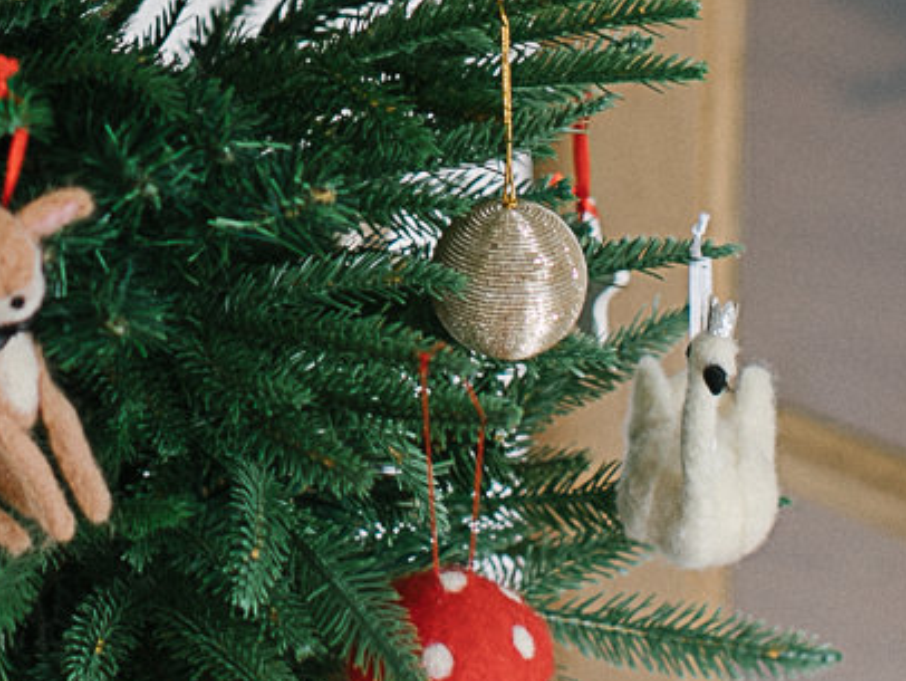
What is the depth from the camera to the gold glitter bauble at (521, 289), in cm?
95.0
